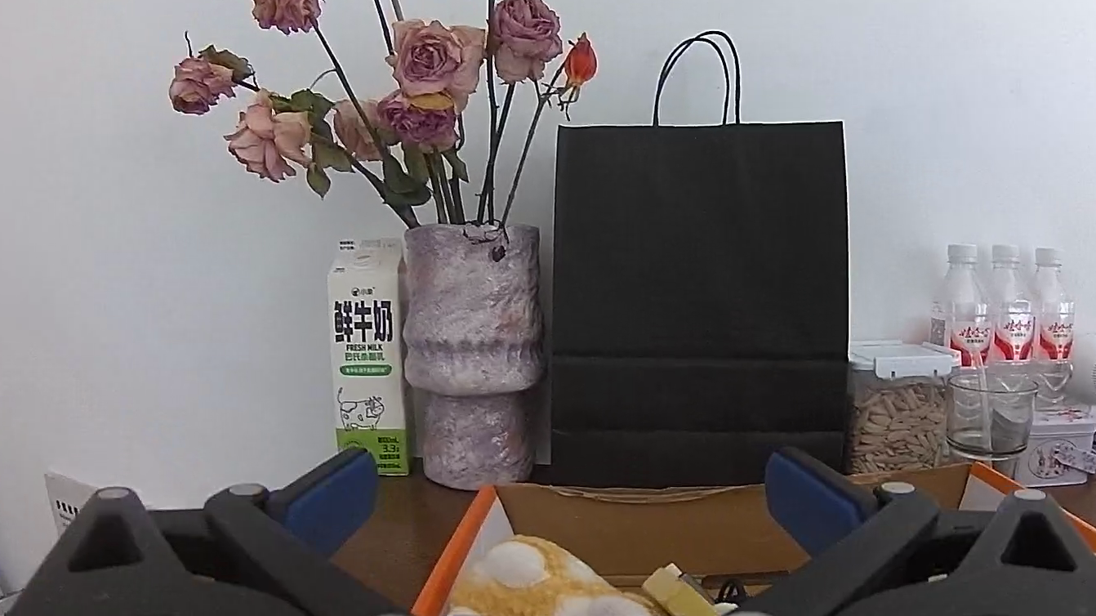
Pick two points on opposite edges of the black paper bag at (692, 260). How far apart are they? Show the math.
Actual span ≈ 24.7 cm
Endpoints: (554, 252), (847, 271)
Apparent span = √((847 - 554)² + (271 - 252)²) = 294 px
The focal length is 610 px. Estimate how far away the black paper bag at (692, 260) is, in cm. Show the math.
Distance from the camera = focal length × actual span / apparent span = 610 × 24.7 / 294 = 51.2 cm
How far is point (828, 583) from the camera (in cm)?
6.6
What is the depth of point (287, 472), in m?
0.684
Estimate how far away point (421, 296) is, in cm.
52.5
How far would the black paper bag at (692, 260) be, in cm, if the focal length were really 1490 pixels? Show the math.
Distance from the camera = focal length × actual span / apparent span = 1490 × 24.7 / 294 = 125.2 cm
